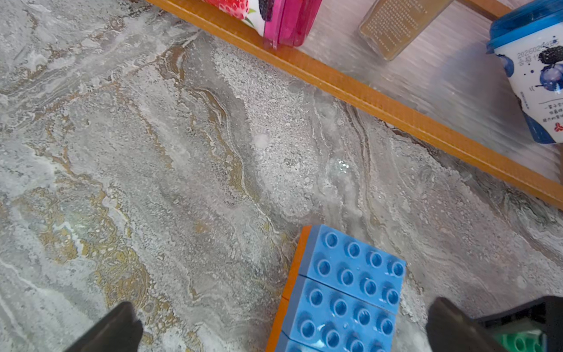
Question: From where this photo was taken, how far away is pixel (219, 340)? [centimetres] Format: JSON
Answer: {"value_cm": 20.3}

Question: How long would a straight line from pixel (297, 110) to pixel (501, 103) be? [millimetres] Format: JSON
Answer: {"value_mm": 222}

